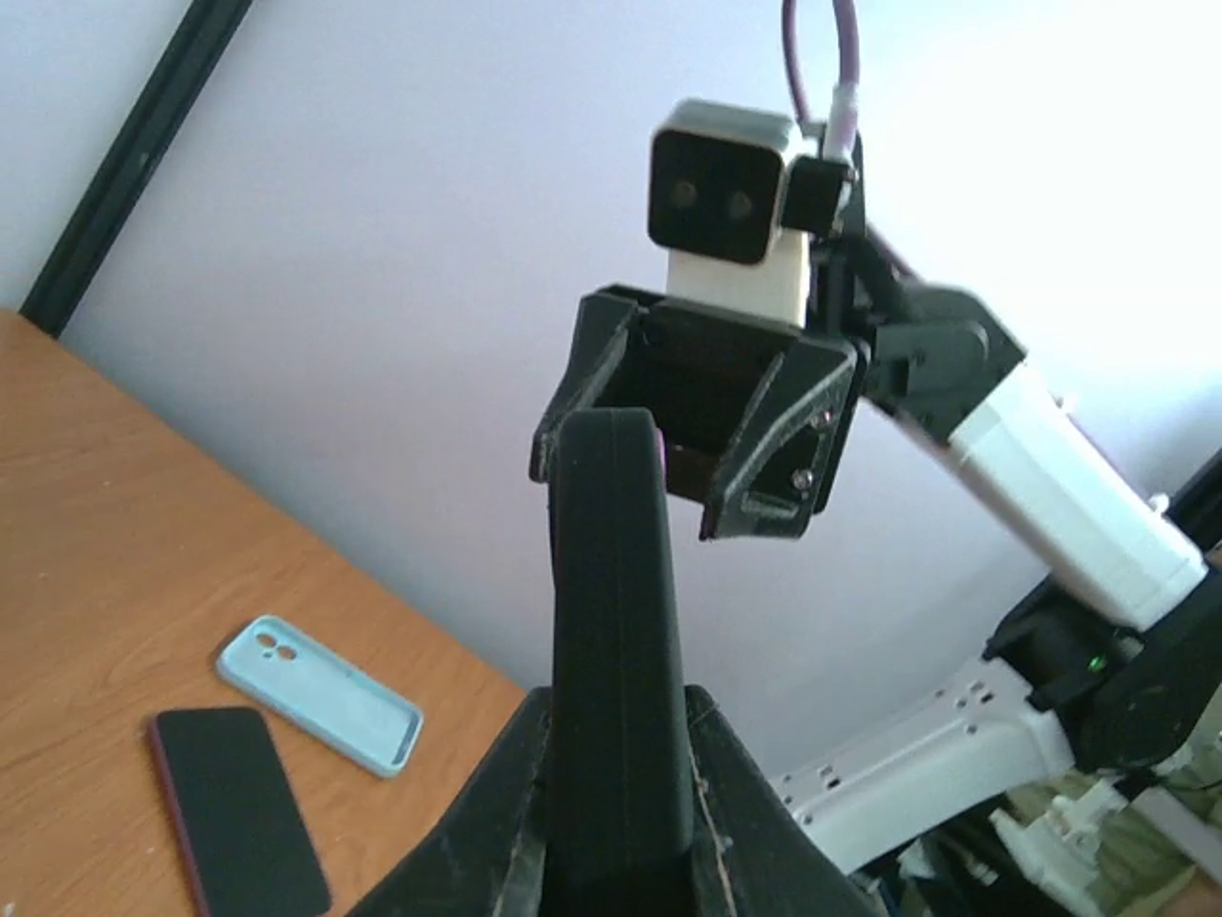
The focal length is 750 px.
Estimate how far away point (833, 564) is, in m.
0.742
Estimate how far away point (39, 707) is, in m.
0.407
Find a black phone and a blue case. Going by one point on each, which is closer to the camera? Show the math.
Black phone: at (239, 812), depth ≈ 42.4 cm
Blue case: at (316, 694), depth ≈ 54.9 cm
Depths: 42.4 < 54.9
Closer: black phone
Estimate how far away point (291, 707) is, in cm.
51.6
